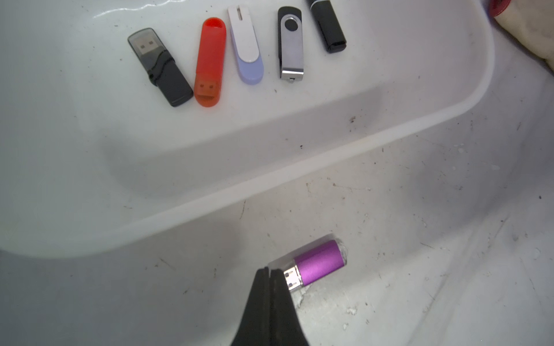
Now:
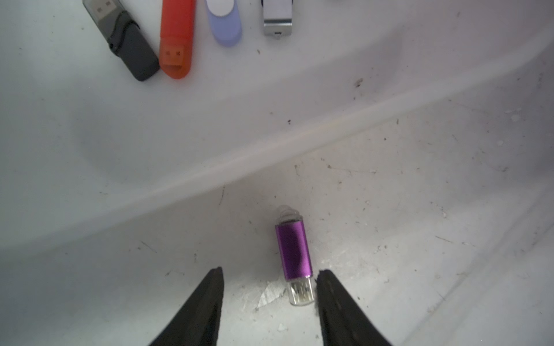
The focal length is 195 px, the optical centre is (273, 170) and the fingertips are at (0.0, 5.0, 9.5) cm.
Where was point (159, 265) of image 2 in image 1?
[177, 282]
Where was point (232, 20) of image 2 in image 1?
[256, 66]
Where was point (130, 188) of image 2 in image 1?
[155, 203]
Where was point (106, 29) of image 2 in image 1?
[148, 62]
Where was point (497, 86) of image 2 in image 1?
[446, 127]
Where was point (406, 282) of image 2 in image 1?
[403, 285]
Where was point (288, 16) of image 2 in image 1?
[300, 66]
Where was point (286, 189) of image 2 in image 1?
[300, 204]
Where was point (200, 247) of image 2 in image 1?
[221, 262]
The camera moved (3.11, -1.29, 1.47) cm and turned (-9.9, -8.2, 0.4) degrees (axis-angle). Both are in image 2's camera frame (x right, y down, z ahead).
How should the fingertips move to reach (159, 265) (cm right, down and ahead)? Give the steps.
In image 1: (177, 282)
Lens distortion: small
Without the rotation = (177, 282) rotated by (9.9, 8.2, -0.4) degrees = (216, 237)
Disparity in x = 216 - 159 = 57 px
Pixels from centre = 216 - 273 = -57 px
Depth = (focal length × move right - pixels from centre × move ahead) / disparity = (195 × 3.11 - (-57) × 1.47) / 57 = (606.45 - (-83.79)) / 57 = 690.24 / 57 = 12.1 cm
Right of the camera ≈ -7.1 cm
Down from the camera ≈ 5.5 cm
From the fingertips = (right, down, depth) - fingertips = (-7.1, 5.5, 12.1) - (0.0, 5.0, 9.5) = (-7.1, 0.5, 2.6) cm
Would closing now pinch that exact spot? no
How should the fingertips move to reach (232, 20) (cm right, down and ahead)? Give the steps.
In image 1: (256, 66)
Lens distortion: small
Without the rotation = (256, 66) rotated by (9.9, 8.2, -0.4) degrees = (283, 18)
Disparity in x = 283 - 232 = 51 px
Pixels from centre = 283 - 273 = 10 px
Depth = (focal length × move right - pixels from centre × move ahead) / disparity = (195 × 3.11 - 10 × 1.47) / 51 = (606.45 - 14.7) / 51 = 591.75 / 51 = 11.6 cm
Right of the camera ≈ -2.4 cm
Down from the camera ≈ -8.4 cm
From the fingertips = (right, down, depth) - fingertips = (-2.4, -8.4, 11.6) - (0.0, 5.0, 9.5) = (-2.4, -13.4, 2.1) cm
Would closing now pinch that exact spot? no
